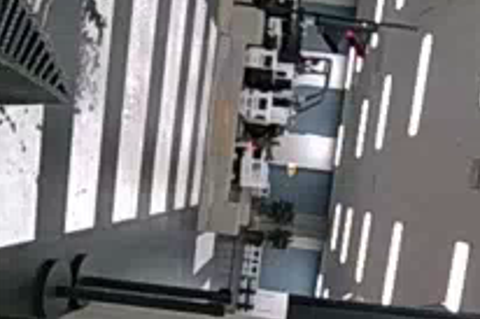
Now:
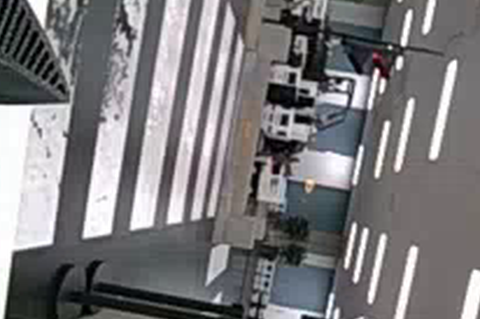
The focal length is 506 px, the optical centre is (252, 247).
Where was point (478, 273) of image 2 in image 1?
[462, 245]
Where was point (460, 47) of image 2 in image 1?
[433, 21]
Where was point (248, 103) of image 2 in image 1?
[225, 88]
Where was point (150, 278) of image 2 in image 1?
[136, 269]
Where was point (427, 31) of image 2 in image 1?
[400, 6]
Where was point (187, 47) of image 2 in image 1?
[159, 34]
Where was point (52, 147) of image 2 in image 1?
[26, 141]
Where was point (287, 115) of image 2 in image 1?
[265, 98]
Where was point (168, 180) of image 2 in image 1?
[149, 170]
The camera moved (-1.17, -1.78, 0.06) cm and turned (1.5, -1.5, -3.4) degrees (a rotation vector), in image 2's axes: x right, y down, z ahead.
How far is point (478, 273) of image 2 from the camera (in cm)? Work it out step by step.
Match in image 1: (462, 245)
Lens distortion: small
Without the rotation = (462, 245) rotated by (-1.5, 1.5, 3.4) degrees = (477, 271)
Shift in y = 271 − 273 = -2 px, too small to triangulate
Depth by eye ≈ 432.3 cm
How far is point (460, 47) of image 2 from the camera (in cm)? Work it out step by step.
Match in image 1: (433, 21)
Lens distortion: small
Without the rotation = (433, 21) rotated by (-1.5, 1.5, 3.4) degrees = (459, 46)
Shift in x = 459 − 460 = -1 px, too small to triangulate
Depth by eye ≈ 647.0 cm
